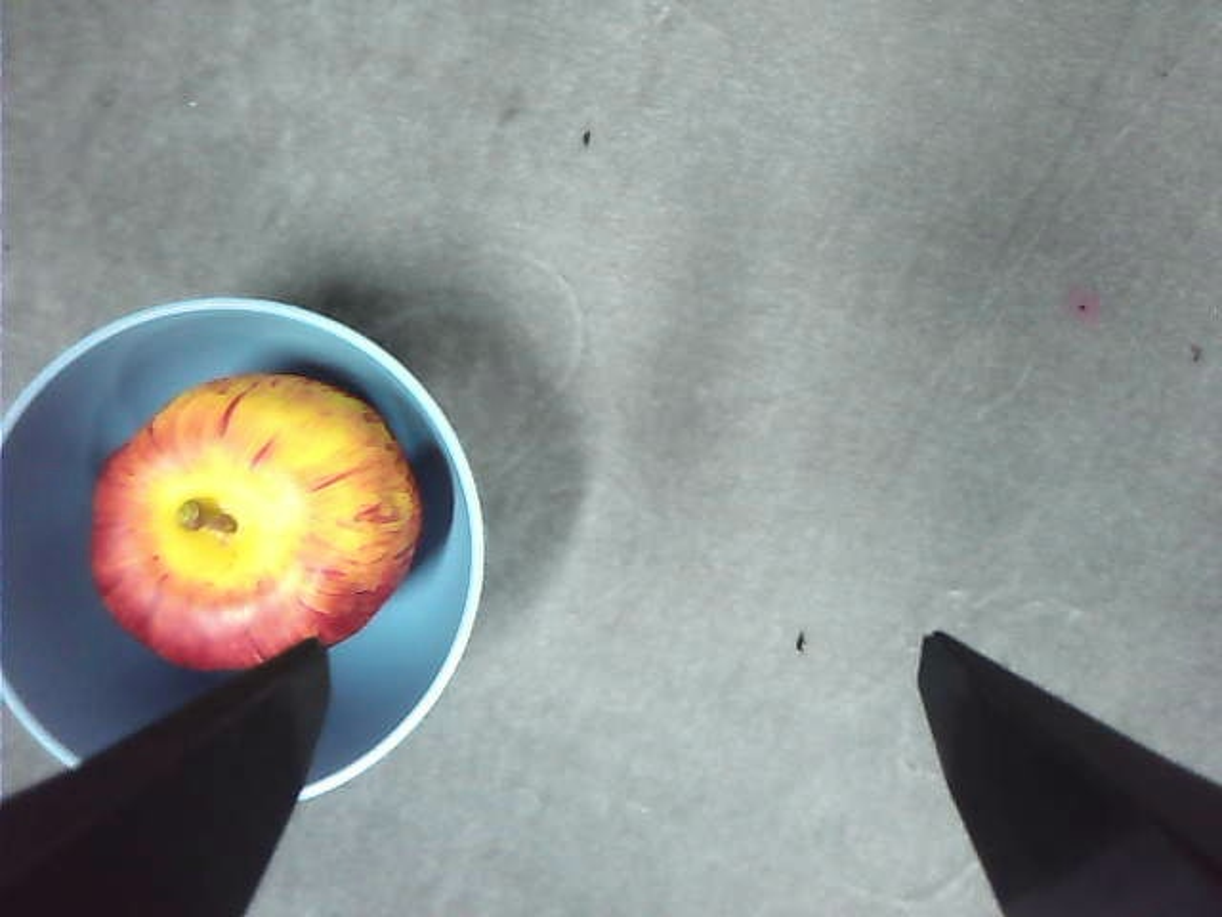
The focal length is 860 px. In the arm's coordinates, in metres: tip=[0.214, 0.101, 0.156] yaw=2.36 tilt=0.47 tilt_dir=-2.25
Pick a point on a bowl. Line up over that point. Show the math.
Bowl: pixel (432, 648)
Where the gripper would land: (646, 597)
Error right in the picture ≈ -0.052 m
Error up in the picture ≈ -0.010 m
Picture right, in the arm's axes = (cos(yaw), sin(yaw)) = (cos(2.36), sin(2.36)) = (-0.710, 0.704)
Picture up, in the arm's axes = (-sin(yaw), cos(yaw)) = (-0.704, -0.710)
Move = error right * picture right + error up * picture up = -0.052 * (-0.710, 0.704) + (-0.010) * (-0.704, -0.710) = (0.044, -0.030) m
New position = tip + move = (0.214, 0.101) + (0.044, -0.030) = (0.258, 0.071) m
Distance to move = sqrt(0.044^2 + (-0.030)^2) = 0.053 m
Lined up already (within 0.02 m)? 0.053 >= 0.02, so no
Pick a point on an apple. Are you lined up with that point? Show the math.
Apple: pixel (251, 520)
Where the gripper would land: (646, 597)
Error right in the picture ≈ -0.088 m
Error up in the picture ≈ 0.020 m
Picture right, in the arm's axes = (cos(yaw), sin(yaw)) = (cos(2.36), sin(2.36)) = (-0.710, 0.704)
Picture up, in the arm's axes = (-sin(yaw), cos(yaw)) = (-0.704, -0.710)
Move = error right * picture right + error up * picture up = -0.088 * (-0.710, 0.704) + 0.020 * (-0.704, -0.710) = (0.048, -0.076) m
New position = tip + move = (0.214, 0.101) + (0.048, -0.076) = (0.262, 0.025) m
Distance to move = sqrt(0.048^2 + (-0.076)^2) = 0.090 m
Lined up (within 0.02 m)? 0.090 >= 0.02, so no
